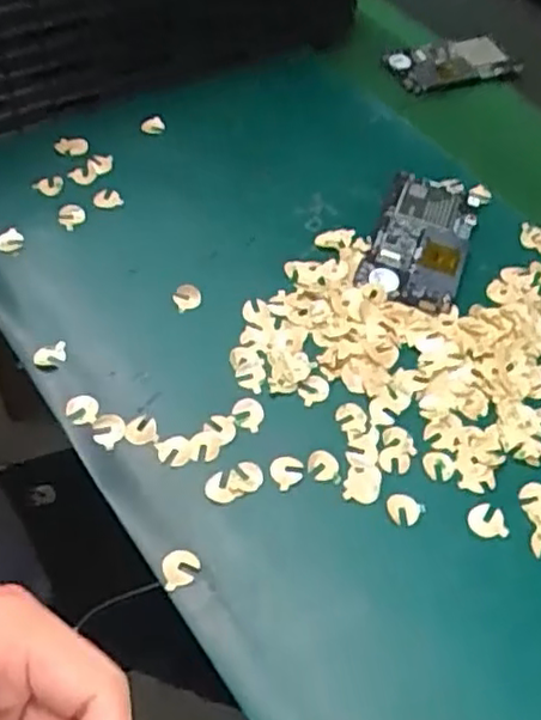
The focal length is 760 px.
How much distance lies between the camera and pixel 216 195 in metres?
0.540

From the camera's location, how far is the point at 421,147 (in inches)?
23.28

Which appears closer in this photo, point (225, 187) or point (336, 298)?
point (336, 298)

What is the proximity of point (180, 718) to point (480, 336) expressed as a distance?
2.404 ft

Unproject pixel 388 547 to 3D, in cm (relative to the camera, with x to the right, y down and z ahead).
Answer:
(6.1, 9.6, 39.2)

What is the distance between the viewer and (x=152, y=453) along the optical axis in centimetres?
41.2

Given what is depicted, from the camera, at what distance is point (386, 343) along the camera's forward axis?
1.487 feet

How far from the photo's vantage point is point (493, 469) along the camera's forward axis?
415mm

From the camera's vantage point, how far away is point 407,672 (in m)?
0.361

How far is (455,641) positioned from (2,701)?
8.21 inches

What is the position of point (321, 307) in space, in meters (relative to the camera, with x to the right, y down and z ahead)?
(0.031, -0.032, 0.464)

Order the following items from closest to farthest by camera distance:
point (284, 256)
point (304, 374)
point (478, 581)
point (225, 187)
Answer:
1. point (478, 581)
2. point (304, 374)
3. point (284, 256)
4. point (225, 187)

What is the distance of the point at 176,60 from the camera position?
1.798 feet

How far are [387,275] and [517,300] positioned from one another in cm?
8.5

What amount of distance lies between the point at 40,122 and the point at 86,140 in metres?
0.032

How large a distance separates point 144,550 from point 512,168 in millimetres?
426

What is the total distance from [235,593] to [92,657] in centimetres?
11.0

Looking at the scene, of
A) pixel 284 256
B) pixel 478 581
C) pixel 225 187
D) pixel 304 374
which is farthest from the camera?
pixel 225 187

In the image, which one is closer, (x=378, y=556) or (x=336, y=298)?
(x=378, y=556)

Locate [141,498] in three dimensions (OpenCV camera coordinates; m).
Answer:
(-0.066, 0.071, 0.395)

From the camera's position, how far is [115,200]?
1.619 feet

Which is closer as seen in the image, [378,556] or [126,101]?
[378,556]

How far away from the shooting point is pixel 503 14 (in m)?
0.687
